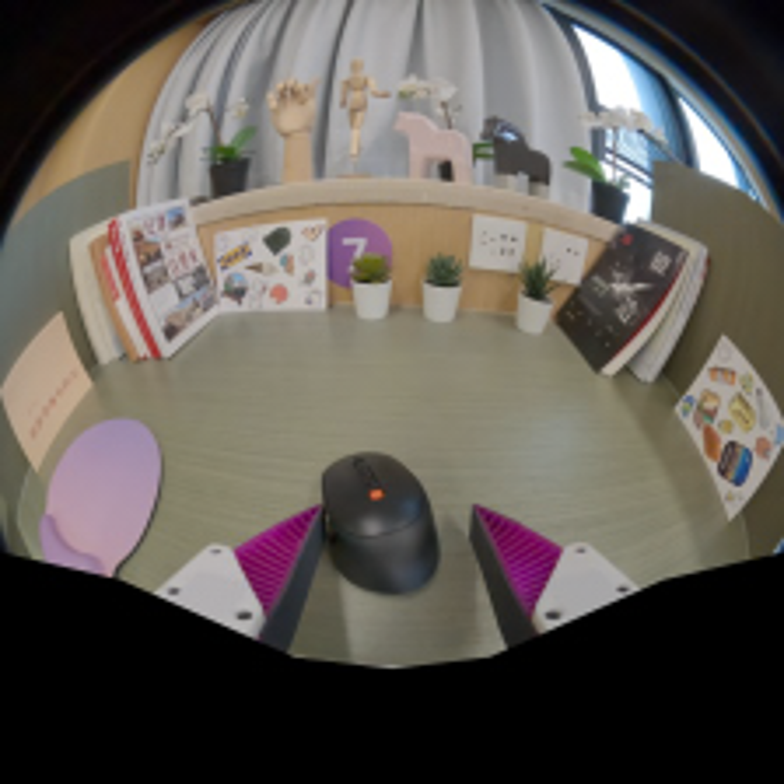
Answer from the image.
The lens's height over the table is 0.20 m.
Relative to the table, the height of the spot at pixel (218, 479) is 0.00 m.
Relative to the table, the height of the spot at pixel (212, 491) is 0.00 m.
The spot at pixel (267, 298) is 0.02 m above the table.
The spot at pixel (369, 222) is 0.14 m above the table.
